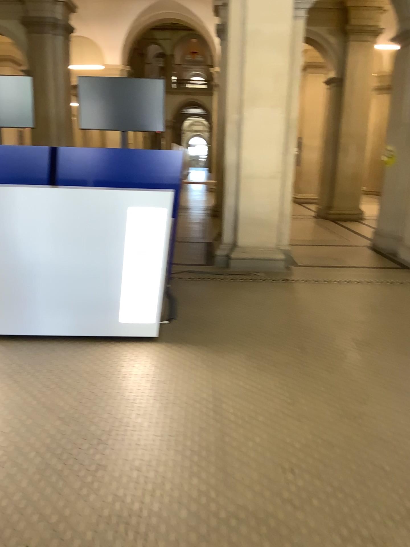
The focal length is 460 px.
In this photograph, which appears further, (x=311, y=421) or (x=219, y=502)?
(x=311, y=421)

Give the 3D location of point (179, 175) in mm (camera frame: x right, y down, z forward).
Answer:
(-282, -1028, 4844)

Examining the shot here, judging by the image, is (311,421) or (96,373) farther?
(96,373)

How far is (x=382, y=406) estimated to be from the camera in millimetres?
2709

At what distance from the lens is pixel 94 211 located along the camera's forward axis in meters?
3.25

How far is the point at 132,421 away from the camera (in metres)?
2.47

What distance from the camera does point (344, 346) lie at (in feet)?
11.6

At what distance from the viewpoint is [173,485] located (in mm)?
2004

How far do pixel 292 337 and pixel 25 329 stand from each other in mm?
2096

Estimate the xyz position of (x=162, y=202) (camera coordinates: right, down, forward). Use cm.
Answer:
(-31, -50, 328)

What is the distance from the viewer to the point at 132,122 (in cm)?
485

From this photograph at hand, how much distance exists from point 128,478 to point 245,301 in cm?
268

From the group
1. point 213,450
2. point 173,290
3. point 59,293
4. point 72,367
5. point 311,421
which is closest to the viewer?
point 213,450

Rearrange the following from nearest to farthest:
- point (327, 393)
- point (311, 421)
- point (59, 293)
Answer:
1. point (311, 421)
2. point (327, 393)
3. point (59, 293)

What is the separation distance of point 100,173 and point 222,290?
69.8 inches

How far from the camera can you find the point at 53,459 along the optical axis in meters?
2.16

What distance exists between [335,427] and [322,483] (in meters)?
0.47

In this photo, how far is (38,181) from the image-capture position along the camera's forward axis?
4.67 m

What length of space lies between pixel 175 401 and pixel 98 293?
116cm

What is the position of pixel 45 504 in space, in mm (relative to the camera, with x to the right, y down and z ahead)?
(-666, 960, 1882)

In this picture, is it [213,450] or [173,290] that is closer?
[213,450]

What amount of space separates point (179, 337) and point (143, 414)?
3.74ft

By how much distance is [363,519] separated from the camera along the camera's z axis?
1.84 metres
